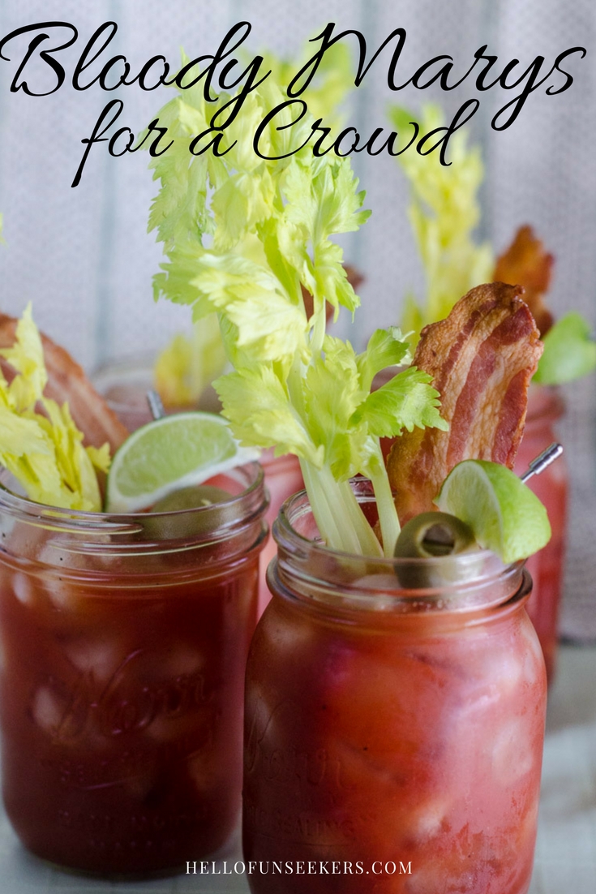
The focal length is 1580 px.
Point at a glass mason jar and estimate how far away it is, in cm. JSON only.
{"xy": [558, 517], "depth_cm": 67.6}
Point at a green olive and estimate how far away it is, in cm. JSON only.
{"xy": [186, 517], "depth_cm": 51.6}
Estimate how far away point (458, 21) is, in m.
0.773
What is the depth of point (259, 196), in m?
0.456
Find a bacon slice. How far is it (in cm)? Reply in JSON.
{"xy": [469, 392], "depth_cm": 48.7}
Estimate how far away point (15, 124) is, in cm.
77.0
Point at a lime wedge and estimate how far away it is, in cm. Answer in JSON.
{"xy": [172, 458], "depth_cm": 54.9}
